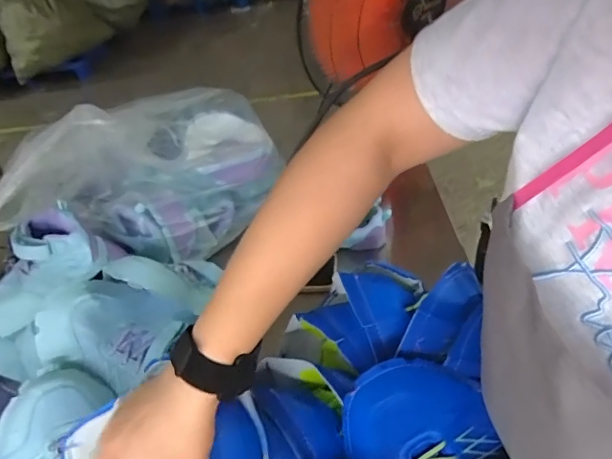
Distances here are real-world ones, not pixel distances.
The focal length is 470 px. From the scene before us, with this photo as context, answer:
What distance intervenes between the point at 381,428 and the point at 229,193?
0.480 metres

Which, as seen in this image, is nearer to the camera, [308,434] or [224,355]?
[224,355]

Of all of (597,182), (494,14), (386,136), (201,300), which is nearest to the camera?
(597,182)

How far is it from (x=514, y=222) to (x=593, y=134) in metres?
0.058

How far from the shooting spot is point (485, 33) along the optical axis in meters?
0.259

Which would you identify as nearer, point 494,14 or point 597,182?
point 597,182

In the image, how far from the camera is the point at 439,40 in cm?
28.4

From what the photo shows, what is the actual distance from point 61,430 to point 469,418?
41.3 centimetres

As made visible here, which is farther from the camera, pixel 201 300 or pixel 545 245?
pixel 201 300

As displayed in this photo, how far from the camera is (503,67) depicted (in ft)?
0.833

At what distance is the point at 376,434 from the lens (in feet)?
1.416

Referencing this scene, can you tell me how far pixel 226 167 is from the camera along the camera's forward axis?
78.5 cm

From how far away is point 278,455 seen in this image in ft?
1.363

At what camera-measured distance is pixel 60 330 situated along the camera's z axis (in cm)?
56.5

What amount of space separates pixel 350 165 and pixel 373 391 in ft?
0.740

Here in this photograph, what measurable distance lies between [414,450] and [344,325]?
0.149 m

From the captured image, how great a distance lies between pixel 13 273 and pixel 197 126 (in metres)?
0.365

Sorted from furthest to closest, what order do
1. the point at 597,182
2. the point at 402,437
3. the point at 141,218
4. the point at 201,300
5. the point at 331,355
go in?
the point at 141,218 > the point at 201,300 > the point at 331,355 > the point at 402,437 > the point at 597,182

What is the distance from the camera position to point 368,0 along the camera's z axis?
32.94 inches

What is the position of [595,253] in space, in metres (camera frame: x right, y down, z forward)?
(0.133, 0.011, 0.210)

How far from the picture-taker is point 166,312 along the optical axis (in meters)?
0.622

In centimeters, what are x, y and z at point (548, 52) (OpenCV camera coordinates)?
(12.6, -9.2, 23.7)

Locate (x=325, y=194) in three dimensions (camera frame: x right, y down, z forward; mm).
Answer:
(13, -24, 321)
